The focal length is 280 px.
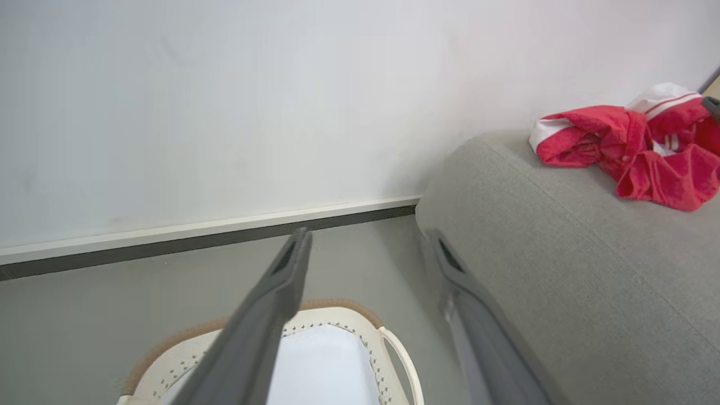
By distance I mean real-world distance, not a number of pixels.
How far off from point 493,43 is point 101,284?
840mm

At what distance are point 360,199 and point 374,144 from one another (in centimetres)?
15.2

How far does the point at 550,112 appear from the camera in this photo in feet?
2.418

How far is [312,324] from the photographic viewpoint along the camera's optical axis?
0.401 m

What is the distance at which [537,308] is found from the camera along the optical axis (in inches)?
15.04

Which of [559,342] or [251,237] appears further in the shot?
[251,237]

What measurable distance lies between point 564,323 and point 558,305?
0.94 inches

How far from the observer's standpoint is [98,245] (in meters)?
0.451

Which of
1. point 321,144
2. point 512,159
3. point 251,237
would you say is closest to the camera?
point 512,159

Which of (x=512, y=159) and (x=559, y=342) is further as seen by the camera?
(x=512, y=159)

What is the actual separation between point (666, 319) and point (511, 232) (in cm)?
19.1

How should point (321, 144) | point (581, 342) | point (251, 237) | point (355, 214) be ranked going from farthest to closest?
point (355, 214), point (251, 237), point (321, 144), point (581, 342)

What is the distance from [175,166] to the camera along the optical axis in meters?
0.429

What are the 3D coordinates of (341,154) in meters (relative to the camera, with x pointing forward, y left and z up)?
(0.550, 0.039, 0.120)

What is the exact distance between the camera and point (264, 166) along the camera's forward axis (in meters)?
0.498

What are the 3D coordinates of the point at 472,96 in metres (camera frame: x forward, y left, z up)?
(0.584, -0.237, 0.253)

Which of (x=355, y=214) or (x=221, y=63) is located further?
(x=355, y=214)

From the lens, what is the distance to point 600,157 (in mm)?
405

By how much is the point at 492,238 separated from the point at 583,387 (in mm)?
223

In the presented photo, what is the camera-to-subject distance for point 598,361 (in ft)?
1.054

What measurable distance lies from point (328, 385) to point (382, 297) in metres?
0.234

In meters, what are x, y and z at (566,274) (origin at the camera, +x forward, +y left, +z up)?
(0.351, -0.267, -0.079)

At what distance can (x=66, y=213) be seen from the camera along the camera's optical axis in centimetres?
40.5
